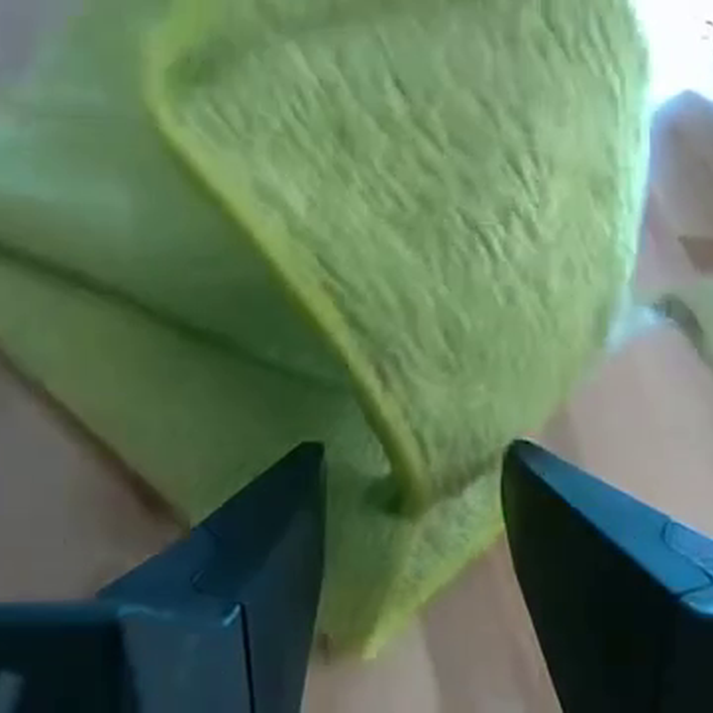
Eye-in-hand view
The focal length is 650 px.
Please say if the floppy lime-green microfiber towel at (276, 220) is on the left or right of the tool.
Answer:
Left
